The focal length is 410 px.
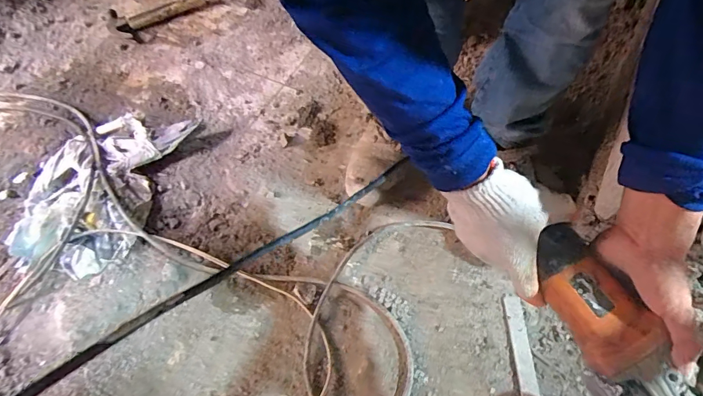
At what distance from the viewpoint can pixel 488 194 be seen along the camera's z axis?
1.207 ft

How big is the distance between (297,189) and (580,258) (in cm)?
56.4

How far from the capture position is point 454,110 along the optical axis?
14.12 inches

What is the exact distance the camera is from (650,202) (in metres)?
0.340

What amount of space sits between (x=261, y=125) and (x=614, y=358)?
0.780 metres

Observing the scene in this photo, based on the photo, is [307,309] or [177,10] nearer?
[307,309]

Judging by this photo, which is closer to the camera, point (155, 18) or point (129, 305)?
point (129, 305)

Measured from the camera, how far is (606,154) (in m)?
0.662

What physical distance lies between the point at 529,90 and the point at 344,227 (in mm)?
398

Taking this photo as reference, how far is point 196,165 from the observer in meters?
0.873

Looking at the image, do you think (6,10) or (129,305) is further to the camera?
(6,10)

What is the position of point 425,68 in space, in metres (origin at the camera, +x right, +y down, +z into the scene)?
(0.063, -0.110, 0.343)

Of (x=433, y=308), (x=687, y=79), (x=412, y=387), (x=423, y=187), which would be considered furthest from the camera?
(x=423, y=187)

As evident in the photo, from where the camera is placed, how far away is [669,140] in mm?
310

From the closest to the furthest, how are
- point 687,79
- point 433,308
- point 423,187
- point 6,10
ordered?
point 687,79
point 433,308
point 423,187
point 6,10

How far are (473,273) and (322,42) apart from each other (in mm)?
505

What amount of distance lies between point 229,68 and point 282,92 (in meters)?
0.156

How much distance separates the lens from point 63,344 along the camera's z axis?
0.681 meters

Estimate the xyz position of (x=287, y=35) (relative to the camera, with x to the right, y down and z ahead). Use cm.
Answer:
(-15.9, -41.5, 105.6)

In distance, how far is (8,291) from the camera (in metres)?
0.738

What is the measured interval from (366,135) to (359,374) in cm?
43.4

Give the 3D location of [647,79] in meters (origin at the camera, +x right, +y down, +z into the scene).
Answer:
(0.241, -0.096, 0.318)

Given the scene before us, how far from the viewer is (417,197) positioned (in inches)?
31.21
